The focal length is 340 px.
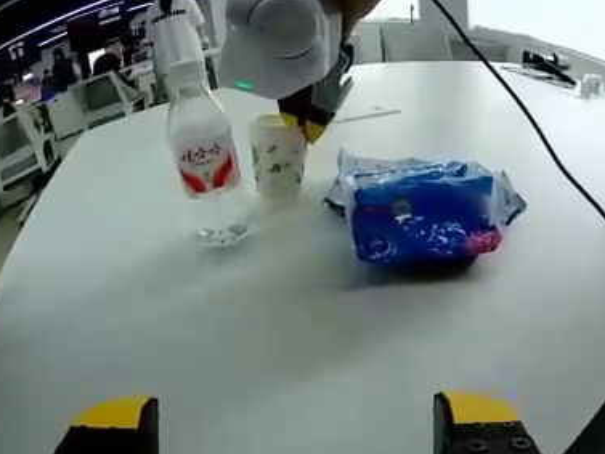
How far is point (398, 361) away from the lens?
0.205m

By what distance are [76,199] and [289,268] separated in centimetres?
42.3

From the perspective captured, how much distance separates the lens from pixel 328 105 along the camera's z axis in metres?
0.304

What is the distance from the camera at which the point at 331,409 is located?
0.597 ft

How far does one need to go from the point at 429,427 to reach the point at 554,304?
15.7cm

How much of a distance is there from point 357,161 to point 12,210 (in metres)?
3.349

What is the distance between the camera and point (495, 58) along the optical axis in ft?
6.897

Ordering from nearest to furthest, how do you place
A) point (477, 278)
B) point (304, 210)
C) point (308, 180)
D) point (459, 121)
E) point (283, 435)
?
point (283, 435)
point (477, 278)
point (304, 210)
point (308, 180)
point (459, 121)

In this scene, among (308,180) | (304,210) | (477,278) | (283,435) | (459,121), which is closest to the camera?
(283,435)

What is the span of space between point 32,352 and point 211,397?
0.639 ft

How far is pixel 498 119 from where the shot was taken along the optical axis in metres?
0.594

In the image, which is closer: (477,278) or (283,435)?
(283,435)

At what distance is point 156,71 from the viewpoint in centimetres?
246.9

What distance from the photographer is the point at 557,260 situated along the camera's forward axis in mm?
258

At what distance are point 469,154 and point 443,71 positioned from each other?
805 millimetres

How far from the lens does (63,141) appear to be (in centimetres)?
388.2

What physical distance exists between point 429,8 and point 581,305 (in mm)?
3560

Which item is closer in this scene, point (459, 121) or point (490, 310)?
point (490, 310)

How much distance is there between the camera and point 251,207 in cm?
38.0

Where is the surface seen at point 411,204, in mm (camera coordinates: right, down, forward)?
(93, -20, 281)

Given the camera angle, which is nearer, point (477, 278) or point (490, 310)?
point (490, 310)

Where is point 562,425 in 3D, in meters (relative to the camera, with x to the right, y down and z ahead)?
(0.167, 0.122, 0.139)

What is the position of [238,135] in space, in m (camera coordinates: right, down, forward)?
(-0.116, -0.168, 0.597)
